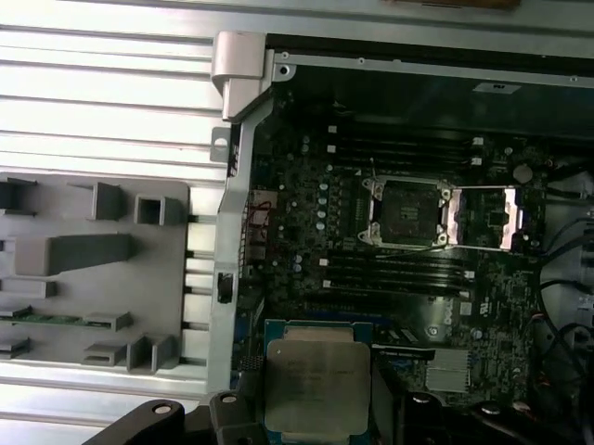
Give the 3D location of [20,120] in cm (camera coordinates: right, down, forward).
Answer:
(-31.2, -12.0, 41.4)

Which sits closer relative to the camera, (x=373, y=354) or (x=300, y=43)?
(x=373, y=354)

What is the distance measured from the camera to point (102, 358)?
38.9cm

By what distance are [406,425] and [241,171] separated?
193mm

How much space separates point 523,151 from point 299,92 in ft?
0.823

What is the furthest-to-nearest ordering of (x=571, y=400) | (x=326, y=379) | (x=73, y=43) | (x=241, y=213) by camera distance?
(x=73, y=43) → (x=571, y=400) → (x=241, y=213) → (x=326, y=379)

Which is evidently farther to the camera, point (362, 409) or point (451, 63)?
point (451, 63)

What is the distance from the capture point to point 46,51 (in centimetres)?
41.5

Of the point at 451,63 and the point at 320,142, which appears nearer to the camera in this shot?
the point at 451,63

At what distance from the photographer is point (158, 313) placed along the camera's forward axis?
40.5 cm

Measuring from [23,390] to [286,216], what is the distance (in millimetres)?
358

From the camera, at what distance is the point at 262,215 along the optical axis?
361 millimetres

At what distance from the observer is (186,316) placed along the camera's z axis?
410 millimetres

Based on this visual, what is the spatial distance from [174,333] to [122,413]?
0.345 feet

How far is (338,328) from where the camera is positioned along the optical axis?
161 millimetres

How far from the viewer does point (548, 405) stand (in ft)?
1.234

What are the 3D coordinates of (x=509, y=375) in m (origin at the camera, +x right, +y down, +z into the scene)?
(0.226, 0.157, 0.385)

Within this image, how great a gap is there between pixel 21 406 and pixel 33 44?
16.22 inches

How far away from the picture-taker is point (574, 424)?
0.362 m

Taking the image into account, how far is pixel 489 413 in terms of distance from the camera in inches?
4.14

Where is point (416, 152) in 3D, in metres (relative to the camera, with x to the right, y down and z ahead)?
(0.126, -0.077, 0.383)

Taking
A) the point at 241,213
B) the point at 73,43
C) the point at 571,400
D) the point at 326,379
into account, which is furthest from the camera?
the point at 73,43

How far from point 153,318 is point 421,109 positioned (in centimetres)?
34.9
